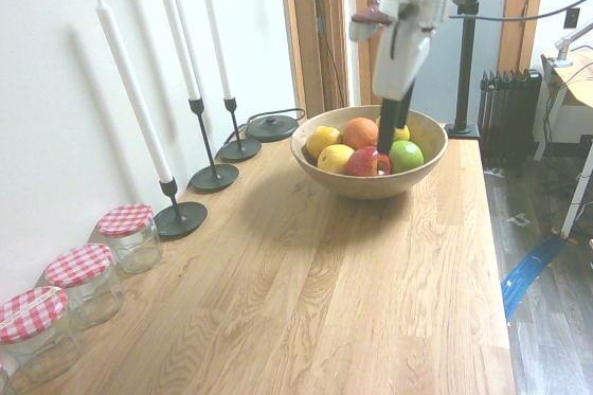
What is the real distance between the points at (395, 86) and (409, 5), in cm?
9.5
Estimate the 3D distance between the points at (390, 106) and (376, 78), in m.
0.062
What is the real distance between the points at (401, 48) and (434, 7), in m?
0.074
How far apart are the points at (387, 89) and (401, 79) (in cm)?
2.0
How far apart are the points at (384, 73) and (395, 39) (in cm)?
4.0
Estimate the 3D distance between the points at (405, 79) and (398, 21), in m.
0.064
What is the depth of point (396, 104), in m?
0.522
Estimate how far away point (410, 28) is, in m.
0.463
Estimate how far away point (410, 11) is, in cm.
47.7
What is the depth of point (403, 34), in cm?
45.3
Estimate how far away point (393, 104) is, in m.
0.523
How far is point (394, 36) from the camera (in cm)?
44.3
